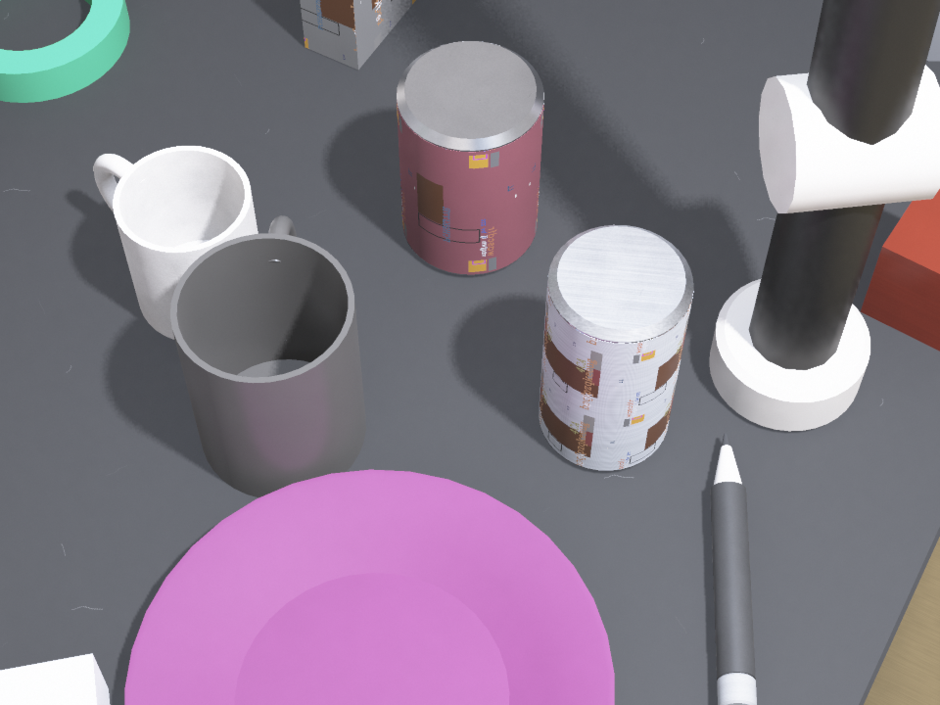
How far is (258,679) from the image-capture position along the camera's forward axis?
771 millimetres

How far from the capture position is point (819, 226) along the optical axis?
29.09 inches

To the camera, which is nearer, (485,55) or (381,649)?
(381,649)

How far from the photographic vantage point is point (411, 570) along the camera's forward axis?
0.801 meters

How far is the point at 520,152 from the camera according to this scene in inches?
32.75

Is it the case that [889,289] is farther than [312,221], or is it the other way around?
[312,221]

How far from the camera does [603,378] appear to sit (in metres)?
0.764

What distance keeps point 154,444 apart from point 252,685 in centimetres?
14.5

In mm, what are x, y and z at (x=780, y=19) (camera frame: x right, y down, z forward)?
(189, -202, 1015)

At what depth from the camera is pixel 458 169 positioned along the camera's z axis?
0.829 m

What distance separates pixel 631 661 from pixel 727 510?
87mm

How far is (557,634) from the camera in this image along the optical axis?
2.537 ft

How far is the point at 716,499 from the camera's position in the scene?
2.666 feet

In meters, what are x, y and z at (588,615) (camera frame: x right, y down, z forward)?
(0.055, 0.121, 0.771)

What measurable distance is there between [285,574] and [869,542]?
28.3 cm

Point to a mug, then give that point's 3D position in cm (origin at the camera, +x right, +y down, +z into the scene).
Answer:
(173, 216), at (-15.8, -7.2, 89.2)

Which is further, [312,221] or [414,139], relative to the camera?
[312,221]

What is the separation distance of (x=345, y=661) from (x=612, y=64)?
40.8cm
